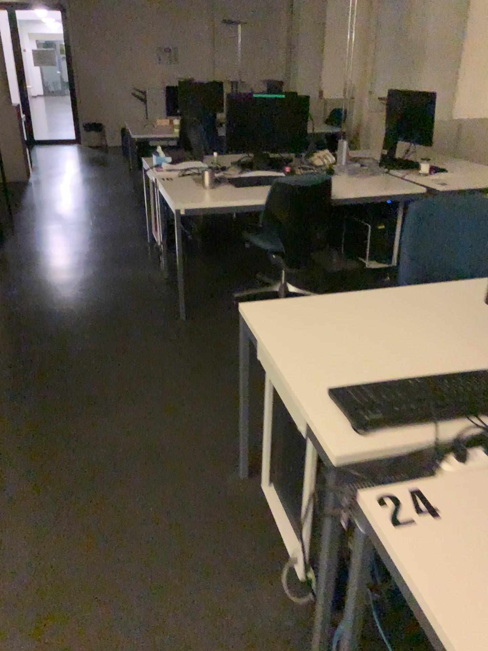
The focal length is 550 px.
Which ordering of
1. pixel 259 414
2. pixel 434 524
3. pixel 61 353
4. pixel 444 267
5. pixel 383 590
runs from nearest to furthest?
pixel 434 524 < pixel 383 590 < pixel 444 267 < pixel 259 414 < pixel 61 353

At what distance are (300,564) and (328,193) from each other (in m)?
2.63

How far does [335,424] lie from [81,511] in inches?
45.8

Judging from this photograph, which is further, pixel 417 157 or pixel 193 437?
pixel 417 157

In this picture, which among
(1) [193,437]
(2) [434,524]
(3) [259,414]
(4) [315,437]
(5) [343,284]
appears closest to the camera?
(2) [434,524]

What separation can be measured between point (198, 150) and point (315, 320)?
11.4 feet

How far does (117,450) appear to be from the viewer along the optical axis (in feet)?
7.33

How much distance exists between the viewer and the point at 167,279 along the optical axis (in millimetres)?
3932

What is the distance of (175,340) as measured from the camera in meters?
3.13

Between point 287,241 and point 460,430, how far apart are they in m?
2.19

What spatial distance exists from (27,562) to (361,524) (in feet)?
4.01

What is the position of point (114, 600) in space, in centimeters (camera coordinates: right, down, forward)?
(-38, 83, 161)

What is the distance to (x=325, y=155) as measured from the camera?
4.02 meters

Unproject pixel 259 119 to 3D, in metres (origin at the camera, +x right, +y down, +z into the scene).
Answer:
(0.11, -1.30, 3.58)

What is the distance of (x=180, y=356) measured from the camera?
9.76ft

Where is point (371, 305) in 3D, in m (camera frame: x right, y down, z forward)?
(0.41, -0.04, 1.76)

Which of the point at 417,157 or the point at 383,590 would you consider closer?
the point at 383,590

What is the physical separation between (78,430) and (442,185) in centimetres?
284

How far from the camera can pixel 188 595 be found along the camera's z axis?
1.63m

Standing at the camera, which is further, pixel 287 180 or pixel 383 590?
pixel 287 180

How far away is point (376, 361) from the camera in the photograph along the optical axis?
144 centimetres

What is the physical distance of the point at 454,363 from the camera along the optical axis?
1435 mm

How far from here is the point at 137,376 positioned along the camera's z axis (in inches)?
109
